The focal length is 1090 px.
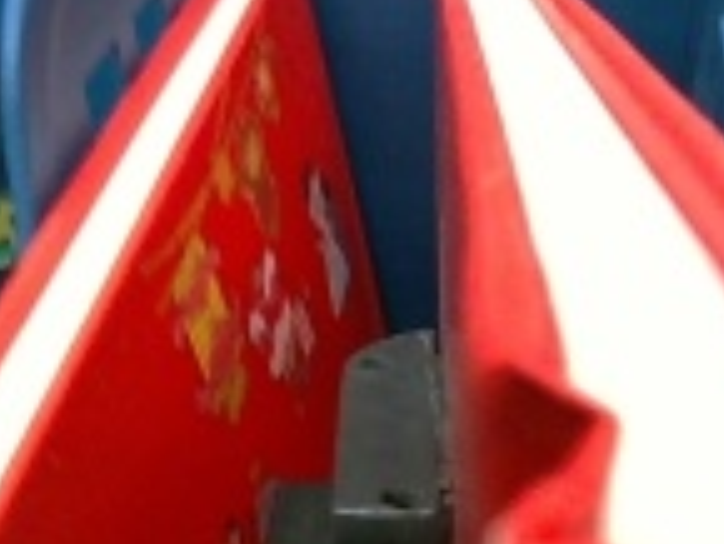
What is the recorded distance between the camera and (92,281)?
4.42 inches

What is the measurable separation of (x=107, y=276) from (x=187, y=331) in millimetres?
17

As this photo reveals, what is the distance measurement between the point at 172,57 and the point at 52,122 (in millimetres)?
31

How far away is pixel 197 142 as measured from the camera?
13.6cm

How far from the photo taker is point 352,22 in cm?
19.4

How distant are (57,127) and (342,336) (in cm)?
7.8

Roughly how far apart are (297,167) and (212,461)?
0.194 ft

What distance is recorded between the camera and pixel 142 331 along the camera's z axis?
116 millimetres

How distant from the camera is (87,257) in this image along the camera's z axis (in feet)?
0.38

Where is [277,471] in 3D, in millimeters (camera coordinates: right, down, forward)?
(-12, 29, 154)

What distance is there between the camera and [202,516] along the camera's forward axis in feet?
0.42

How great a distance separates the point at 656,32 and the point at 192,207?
9.6cm

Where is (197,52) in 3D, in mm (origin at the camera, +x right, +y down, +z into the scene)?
(-23, -30, 155)

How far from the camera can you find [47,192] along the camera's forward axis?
0.413 ft

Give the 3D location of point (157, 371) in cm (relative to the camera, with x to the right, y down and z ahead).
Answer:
(-2.2, 1.1, 11.9)

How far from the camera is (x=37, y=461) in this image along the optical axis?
0.310ft

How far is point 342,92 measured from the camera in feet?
0.67
